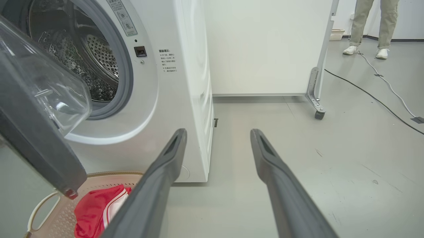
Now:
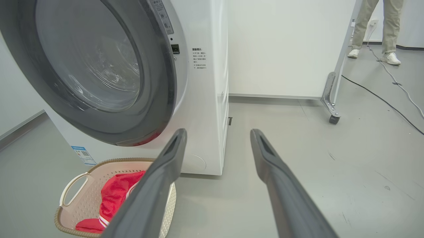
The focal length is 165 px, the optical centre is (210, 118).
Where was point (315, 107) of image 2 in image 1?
[300, 103]
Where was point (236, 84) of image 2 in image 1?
[219, 84]
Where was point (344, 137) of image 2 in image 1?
[330, 132]
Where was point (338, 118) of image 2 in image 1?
[323, 113]
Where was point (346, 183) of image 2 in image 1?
[334, 180]
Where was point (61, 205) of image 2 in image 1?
[29, 230]
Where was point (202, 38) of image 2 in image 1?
[168, 38]
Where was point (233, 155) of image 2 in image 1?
[219, 159]
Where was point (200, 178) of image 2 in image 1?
[185, 186]
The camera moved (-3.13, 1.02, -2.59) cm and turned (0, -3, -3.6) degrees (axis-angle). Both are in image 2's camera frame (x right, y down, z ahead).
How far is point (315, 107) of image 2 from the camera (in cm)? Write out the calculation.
In image 1: (300, 103)
Lens distortion: small
With the camera's turn undone = (300, 103) rotated by (0, 3, 3.6) degrees = (312, 109)
Shift in x = 312 − 315 = -3 px, too small to triangulate
Depth by eye ≈ 88.2 cm
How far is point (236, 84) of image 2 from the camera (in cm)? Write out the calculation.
In image 1: (219, 84)
Lens distortion: small
With the camera's turn undone = (219, 84) rotated by (0, 3, 3.6) degrees = (230, 85)
Shift in x = 230 − 236 = -6 px, too small to triangulate
Depth by eye ≈ 93.3 cm
